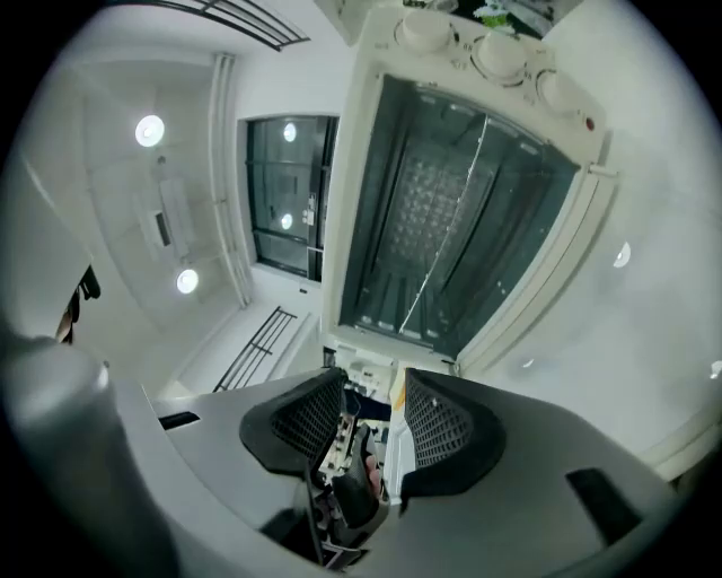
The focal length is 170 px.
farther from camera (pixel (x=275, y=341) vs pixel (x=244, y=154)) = pixel (x=275, y=341)
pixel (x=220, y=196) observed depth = 2.72 m
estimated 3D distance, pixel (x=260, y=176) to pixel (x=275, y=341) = 3.96 m
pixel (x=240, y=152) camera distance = 2.49 m
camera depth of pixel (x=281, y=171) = 2.87 m
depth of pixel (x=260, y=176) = 3.01 m
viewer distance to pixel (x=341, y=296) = 0.23 m
